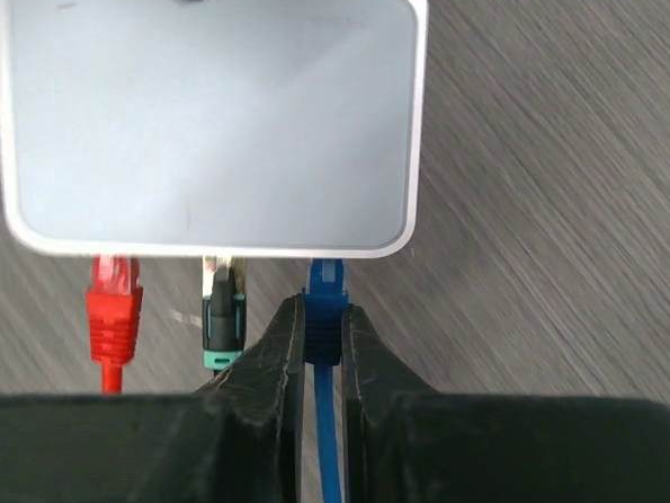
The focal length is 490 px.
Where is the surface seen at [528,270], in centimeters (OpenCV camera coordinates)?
(8.2, 0.8, 20.5)

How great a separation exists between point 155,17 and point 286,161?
1.76 inches

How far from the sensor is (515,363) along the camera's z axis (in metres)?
0.202

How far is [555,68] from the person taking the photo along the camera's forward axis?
213 millimetres

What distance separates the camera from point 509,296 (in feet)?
0.670

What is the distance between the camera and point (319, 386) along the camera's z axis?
0.372 ft

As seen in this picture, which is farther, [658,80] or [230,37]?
[658,80]

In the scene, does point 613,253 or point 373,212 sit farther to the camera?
point 613,253

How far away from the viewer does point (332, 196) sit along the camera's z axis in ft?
0.412

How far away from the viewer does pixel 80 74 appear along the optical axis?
0.378ft

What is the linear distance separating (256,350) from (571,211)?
0.532 ft

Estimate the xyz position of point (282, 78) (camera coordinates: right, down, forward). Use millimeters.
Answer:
(-13, -42, 120)

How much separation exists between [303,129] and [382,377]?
0.215 ft

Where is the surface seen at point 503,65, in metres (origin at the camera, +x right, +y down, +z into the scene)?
(0.074, -0.081, 0.213)

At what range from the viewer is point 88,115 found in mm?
117

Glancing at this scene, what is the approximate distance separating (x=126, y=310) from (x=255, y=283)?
7.5 cm

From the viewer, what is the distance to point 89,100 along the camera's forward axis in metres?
0.116

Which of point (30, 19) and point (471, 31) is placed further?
point (471, 31)

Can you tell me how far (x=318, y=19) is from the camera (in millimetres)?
119
